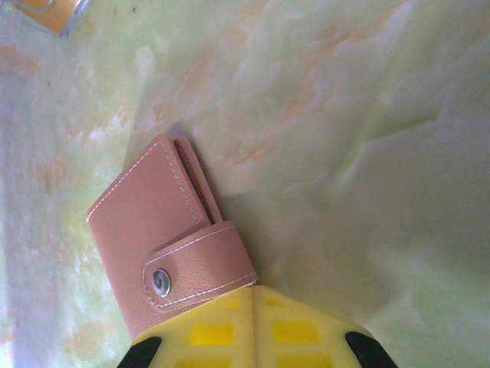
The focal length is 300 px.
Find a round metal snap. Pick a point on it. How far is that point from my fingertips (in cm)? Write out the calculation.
Where the fingertips would meet: at (252, 301), depth ≈ 9.3 cm
Round metal snap: at (161, 281), depth ≈ 11.0 cm
Ahead = object depth - fingertip depth = 11.0 - 9.3 = 1.7 cm
Right of the fingertips ≈ -3.4 cm
Down from the fingertips ≈ 0.0 cm
Distance = √(ahead² + right² + down²) = √(1.7² + (-3.4)² + 0.0²) = 3.8 cm
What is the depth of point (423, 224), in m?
0.073
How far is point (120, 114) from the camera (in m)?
0.152
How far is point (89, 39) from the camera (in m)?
0.165
